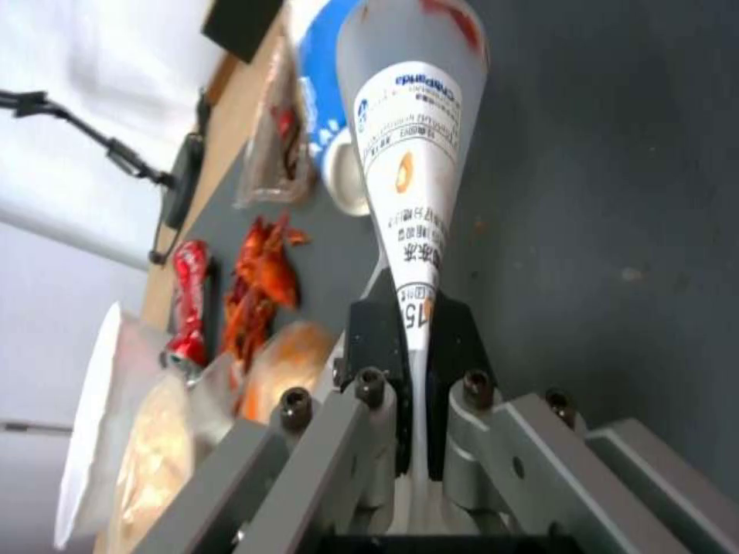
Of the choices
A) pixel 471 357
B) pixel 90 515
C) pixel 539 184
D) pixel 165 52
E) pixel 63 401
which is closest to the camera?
pixel 471 357

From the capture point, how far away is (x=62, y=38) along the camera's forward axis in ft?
2.293

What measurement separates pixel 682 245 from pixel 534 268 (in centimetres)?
5.3

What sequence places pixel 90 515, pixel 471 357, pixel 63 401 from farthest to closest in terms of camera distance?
pixel 63 401, pixel 90 515, pixel 471 357

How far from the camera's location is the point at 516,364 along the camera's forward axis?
0.166m

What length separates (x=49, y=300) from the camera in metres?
1.090

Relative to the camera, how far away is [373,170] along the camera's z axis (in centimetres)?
12.3

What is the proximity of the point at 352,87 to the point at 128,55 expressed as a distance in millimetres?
800

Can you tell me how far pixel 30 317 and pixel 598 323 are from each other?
1404 mm

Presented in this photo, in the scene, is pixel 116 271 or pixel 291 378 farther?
pixel 116 271

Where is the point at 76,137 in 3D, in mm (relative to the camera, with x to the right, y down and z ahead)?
(-685, -245, 871)

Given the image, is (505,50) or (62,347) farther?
(62,347)

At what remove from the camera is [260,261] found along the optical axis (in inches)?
12.91

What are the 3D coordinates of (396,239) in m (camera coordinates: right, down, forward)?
(0.008, -0.009, 0.116)

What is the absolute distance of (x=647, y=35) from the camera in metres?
0.153

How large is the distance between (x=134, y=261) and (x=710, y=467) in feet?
4.809

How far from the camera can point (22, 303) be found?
3.453ft

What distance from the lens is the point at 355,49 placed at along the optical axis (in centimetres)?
13.6

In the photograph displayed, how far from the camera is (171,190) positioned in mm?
768

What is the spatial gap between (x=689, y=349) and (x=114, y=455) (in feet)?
1.677

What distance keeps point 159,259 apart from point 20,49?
1.249ft

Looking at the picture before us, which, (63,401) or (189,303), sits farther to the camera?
(63,401)

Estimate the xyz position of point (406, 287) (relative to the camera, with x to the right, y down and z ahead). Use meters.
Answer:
(0.011, 0.002, 0.112)
